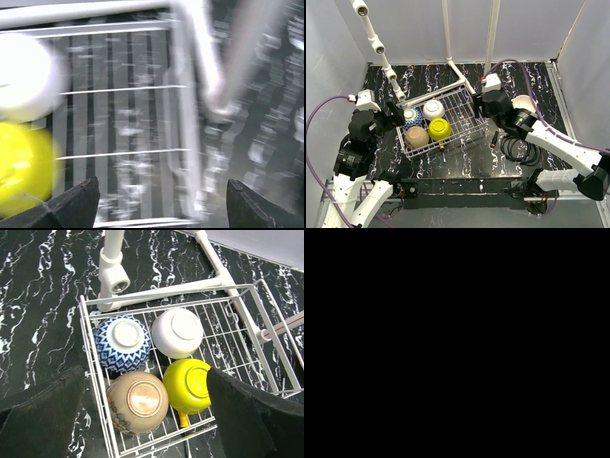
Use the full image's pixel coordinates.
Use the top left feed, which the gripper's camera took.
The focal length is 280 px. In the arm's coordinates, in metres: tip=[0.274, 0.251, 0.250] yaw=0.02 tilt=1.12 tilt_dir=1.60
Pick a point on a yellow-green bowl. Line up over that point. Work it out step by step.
Yellow-green bowl: pixel (2, 167)
Spot straight below the gripper: (171, 208)
Gap right in the picture ~ -0.170 m
Gap up in the picture ~ 0.038 m
Picture right, in the arm's axes = (cos(yaw), sin(yaw)) = (cos(0.02), sin(0.02)) = (1.000, 0.020)
Picture up, in the arm's axes = (-sin(yaw), cos(yaw)) = (-0.020, 1.000)
Move = gap right * picture right + gap up * picture up = -0.170 * (1.000, 0.020) + 0.038 * (-0.020, 1.000) = (-0.171, 0.035) m
Target = tip + move = (0.274, 0.251) + (-0.171, 0.035) = (0.103, 0.286) m
Distance to move = sqrt((-0.171)**2 + 0.035**2) = 0.175 m
Lined up already (within 0.02 m)? 0.175 >= 0.02, so no
